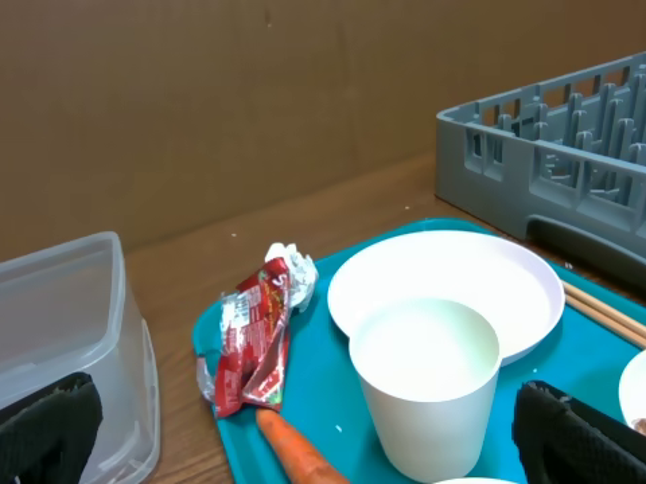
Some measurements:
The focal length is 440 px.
Between the spot at (595, 140) and the spot at (77, 274), the nearer to the camera turns out to be the spot at (77, 274).
For the spot at (34, 301) versus the spot at (595, 31), closer to the camera is the spot at (34, 301).
The additional distance from the camera to the spot at (229, 162), beyond the spot at (439, 426), is 402 mm.
The spot at (248, 346) lies at a distance from the spot at (595, 140) of about 543 mm.
The range from the camera to the spot at (248, 346) is 346 mm.
